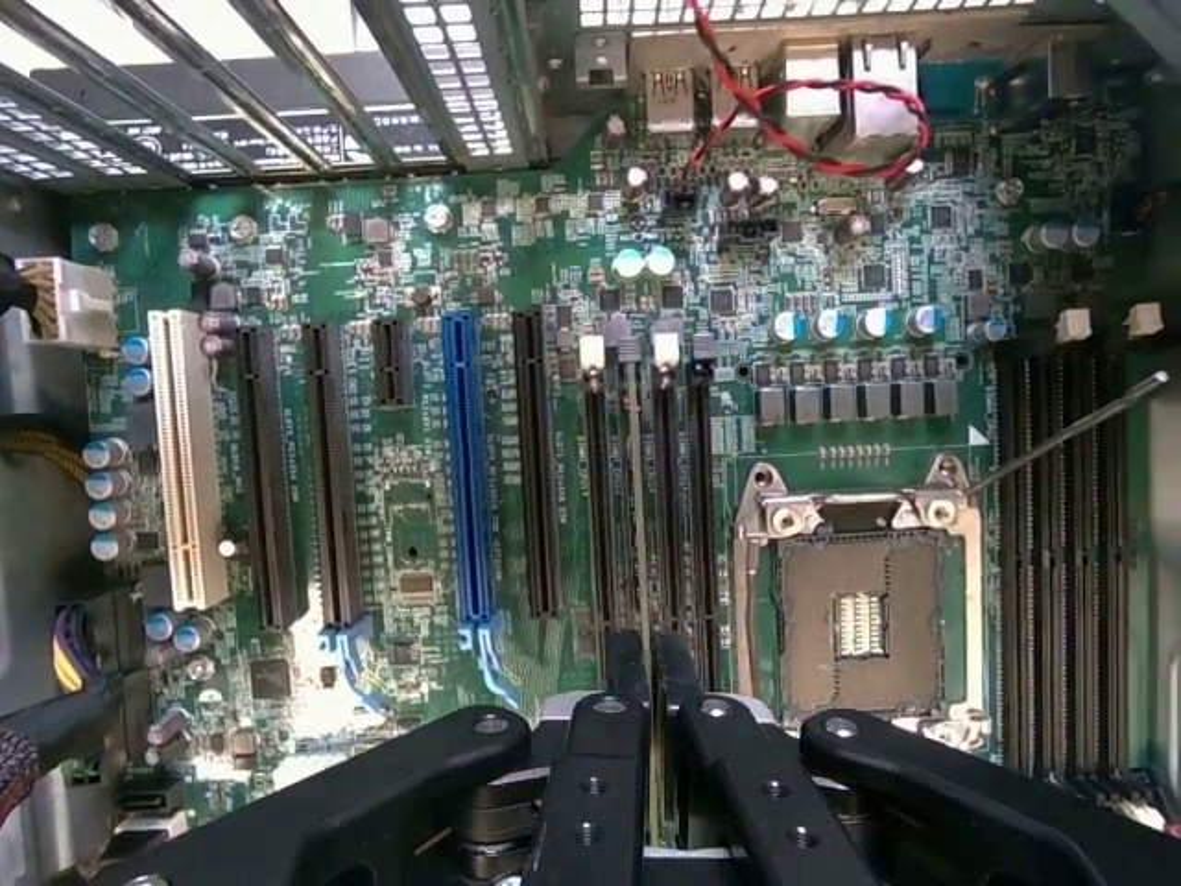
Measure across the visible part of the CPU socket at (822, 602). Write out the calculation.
Actual size: about 7.8 cm
Endpoints: (733, 605), (982, 598)
Size in pixels = sqrt((982 - 733)^2 + (605 - 598)^2) = 249 px
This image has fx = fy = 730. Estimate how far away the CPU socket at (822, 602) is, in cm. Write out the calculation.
Depth = focal length * actual size / size in pixels = 730 * 7.8 / 249 = 22.9 cm
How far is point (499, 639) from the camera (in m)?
0.225
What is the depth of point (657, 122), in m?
0.200
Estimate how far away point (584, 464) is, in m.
0.222
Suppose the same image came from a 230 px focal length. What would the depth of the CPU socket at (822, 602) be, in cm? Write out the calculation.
Depth = focal length * actual size / size in pixels = 230 * 7.8 / 249 = 7.2 cm
